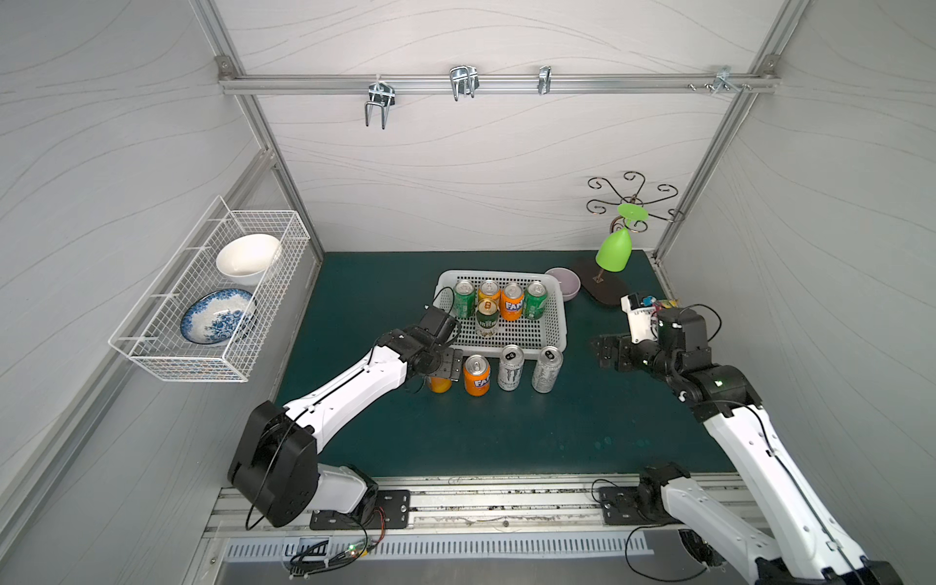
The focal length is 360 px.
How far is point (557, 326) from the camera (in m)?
0.956
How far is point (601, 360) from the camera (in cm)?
68.0
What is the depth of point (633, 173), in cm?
99.1
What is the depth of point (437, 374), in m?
0.754
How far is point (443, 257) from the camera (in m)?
1.246
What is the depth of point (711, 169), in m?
1.008
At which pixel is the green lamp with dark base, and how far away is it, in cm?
(603, 281), 115.4 cm
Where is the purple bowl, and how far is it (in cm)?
(570, 281), 112.1 cm
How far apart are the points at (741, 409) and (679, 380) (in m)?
0.078
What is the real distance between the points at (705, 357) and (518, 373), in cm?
40.6
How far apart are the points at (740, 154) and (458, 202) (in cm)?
77.1
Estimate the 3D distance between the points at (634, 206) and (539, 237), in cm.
38.1
